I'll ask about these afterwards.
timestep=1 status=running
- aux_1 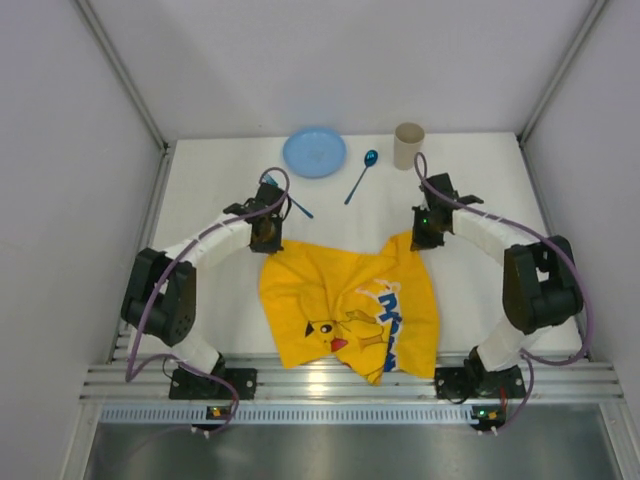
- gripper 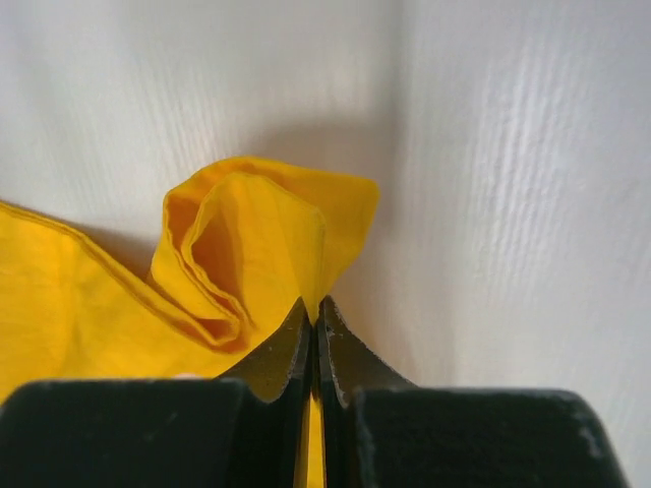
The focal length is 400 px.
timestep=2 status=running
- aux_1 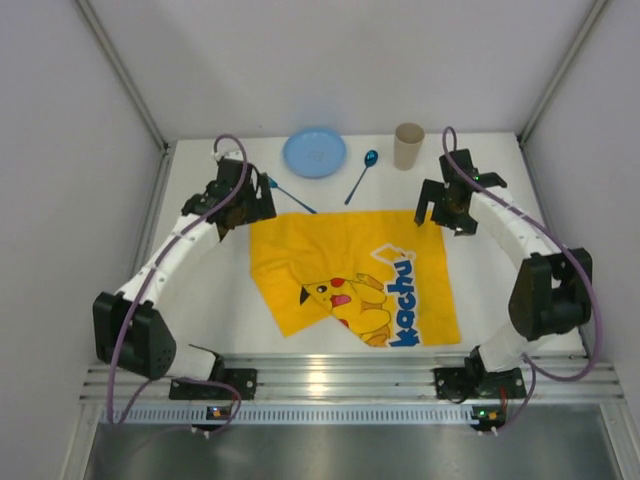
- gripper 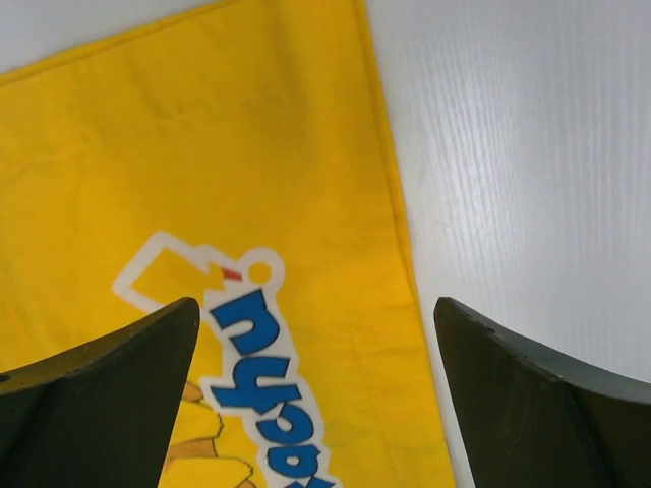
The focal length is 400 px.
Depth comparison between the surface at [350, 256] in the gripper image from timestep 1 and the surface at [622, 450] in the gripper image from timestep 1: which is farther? The surface at [622, 450] in the gripper image from timestep 1.
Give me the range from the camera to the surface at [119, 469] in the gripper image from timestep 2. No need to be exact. 91 millimeters.
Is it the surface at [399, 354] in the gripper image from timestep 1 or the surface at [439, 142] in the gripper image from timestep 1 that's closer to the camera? The surface at [439, 142] in the gripper image from timestep 1.
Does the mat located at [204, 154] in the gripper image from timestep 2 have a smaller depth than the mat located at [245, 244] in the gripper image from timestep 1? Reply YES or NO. NO.
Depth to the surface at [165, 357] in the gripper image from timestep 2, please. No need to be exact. 117 millimeters.
